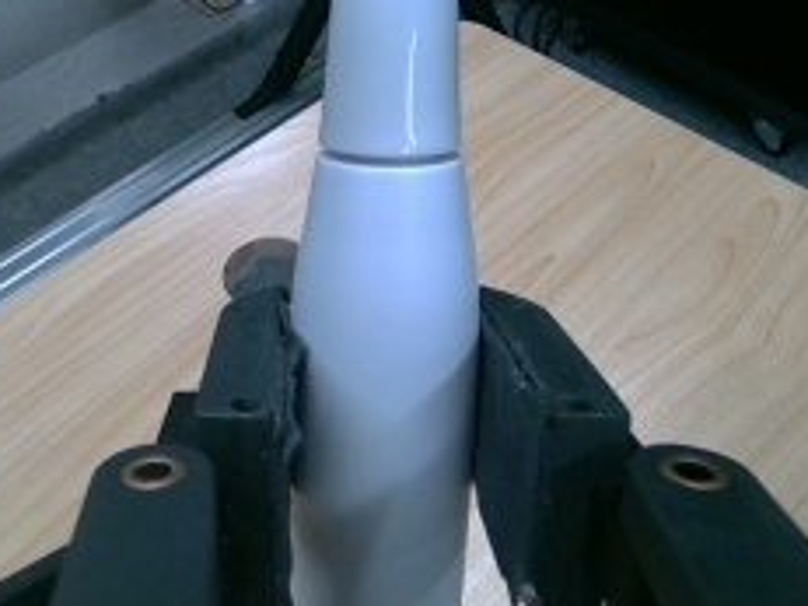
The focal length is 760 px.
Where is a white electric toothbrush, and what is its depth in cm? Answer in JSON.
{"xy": [386, 264], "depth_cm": 8.7}
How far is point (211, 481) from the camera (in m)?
0.070
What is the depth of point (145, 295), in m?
0.403
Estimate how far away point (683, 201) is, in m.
0.417
